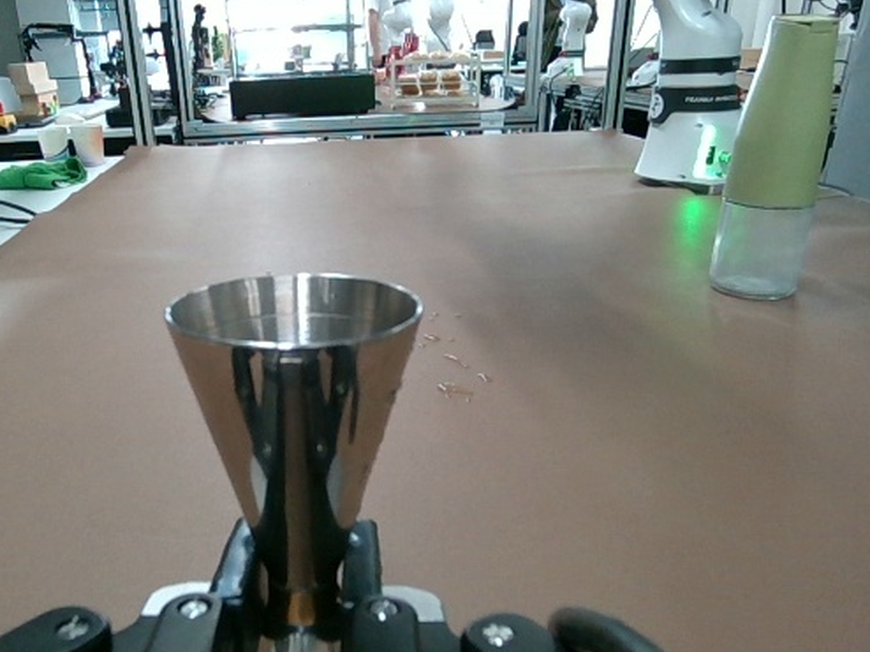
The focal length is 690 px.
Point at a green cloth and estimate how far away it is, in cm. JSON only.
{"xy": [43, 175], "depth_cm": 128.9}
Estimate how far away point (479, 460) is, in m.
0.394
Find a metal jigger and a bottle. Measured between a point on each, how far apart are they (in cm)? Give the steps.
Metal jigger: at (293, 360), depth ≈ 10.4 cm
Bottle: at (786, 122), depth ≈ 55.5 cm
Difference in the image plane ≈ 40.6 cm
Depth difference = 55.5 − 10.4 = 45.1 cm
Straight-line distance = √(difference in the image plane² + depth difference²) = √(40.6² + 45.1²) = 60.7 cm
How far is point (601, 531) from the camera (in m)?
0.334
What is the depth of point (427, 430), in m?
0.427
